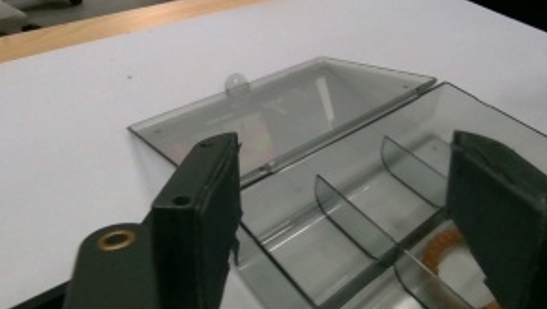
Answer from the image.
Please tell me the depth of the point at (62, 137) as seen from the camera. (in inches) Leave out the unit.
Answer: 11.0
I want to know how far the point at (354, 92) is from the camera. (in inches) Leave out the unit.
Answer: 13.1
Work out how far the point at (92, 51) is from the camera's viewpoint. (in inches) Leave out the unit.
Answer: 14.4
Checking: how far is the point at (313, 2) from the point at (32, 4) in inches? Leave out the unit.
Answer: 68.0
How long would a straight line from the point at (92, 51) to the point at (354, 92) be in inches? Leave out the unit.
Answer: 9.2
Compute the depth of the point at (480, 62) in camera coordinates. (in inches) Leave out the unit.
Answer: 15.1
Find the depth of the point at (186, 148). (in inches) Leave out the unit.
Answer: 10.9
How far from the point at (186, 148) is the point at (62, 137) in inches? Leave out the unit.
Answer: 3.3
